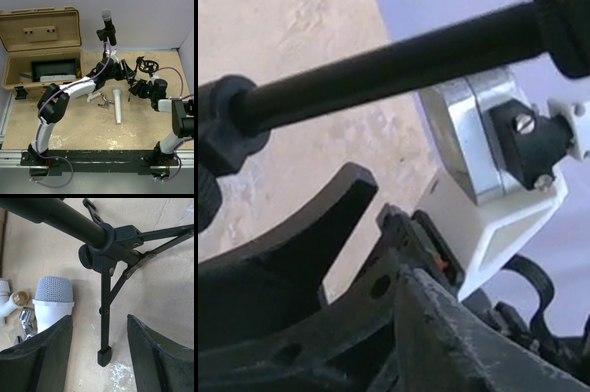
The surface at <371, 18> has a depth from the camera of 0.529 meters.
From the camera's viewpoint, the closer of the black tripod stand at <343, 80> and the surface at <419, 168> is the black tripod stand at <343, 80>.
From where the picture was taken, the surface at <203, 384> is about 0.203 meters away.
